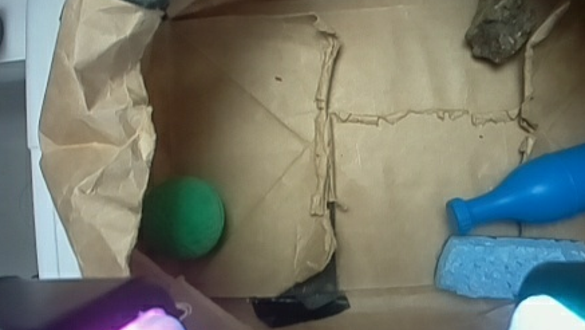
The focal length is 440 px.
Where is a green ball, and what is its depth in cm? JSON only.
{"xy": [184, 209], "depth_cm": 20.5}
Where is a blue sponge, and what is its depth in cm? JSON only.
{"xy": [478, 267], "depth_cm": 21.2}
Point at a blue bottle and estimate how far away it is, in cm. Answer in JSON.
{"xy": [561, 184], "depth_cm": 20.7}
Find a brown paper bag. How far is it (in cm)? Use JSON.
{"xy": [305, 77], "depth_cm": 23.9}
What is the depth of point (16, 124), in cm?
30.9
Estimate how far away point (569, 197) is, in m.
0.208
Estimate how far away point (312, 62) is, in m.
0.239
